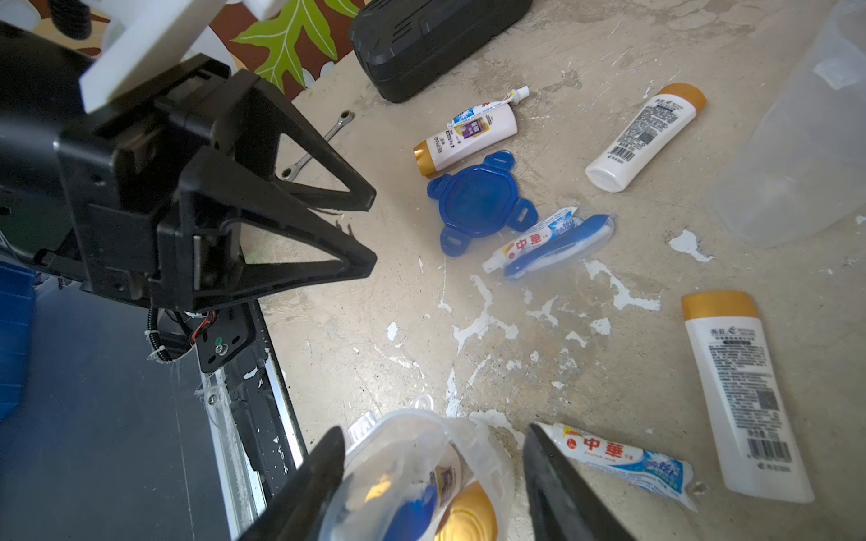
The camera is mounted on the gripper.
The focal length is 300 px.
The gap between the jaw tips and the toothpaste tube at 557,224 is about 24.2 cm.
